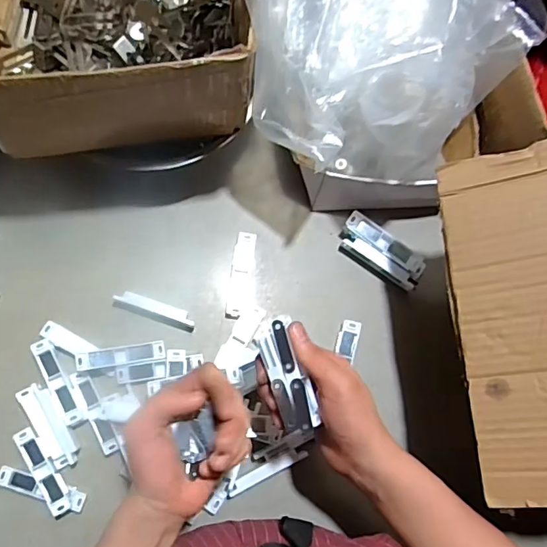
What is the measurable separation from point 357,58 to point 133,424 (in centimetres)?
40.1

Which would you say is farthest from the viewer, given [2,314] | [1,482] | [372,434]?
[2,314]

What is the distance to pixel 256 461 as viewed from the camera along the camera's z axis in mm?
497

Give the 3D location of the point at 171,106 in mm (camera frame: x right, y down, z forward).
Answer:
(-92, -144, 445)

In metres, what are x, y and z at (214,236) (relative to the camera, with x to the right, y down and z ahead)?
(-0.071, -0.040, 0.566)

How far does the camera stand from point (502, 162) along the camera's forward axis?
0.444 meters

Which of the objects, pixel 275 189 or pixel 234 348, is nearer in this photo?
pixel 234 348

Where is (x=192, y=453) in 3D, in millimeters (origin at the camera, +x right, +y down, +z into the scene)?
(-65, 143, 364)

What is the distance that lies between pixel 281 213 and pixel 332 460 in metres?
0.296

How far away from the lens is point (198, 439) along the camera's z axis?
36.8 cm

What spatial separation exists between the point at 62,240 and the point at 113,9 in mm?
237

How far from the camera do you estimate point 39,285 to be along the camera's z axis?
0.535m

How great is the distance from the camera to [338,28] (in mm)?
518

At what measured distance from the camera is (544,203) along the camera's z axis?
420 millimetres

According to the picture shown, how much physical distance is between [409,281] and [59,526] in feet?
1.538

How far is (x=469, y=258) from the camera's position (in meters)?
0.436

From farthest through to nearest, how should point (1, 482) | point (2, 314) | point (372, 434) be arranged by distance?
point (2, 314), point (1, 482), point (372, 434)

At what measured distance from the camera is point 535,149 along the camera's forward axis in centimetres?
43.9

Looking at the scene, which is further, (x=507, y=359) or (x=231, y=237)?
(x=231, y=237)

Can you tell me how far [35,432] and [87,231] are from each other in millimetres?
229

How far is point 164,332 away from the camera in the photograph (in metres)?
0.537

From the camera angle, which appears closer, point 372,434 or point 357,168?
point 372,434

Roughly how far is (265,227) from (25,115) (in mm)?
268
